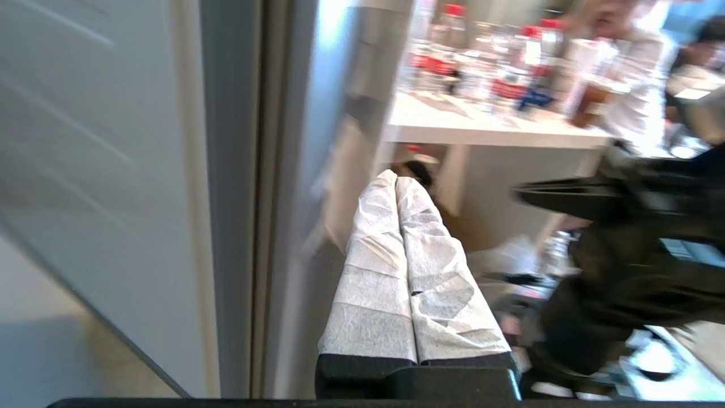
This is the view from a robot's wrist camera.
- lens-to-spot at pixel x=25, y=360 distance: 0.60 m
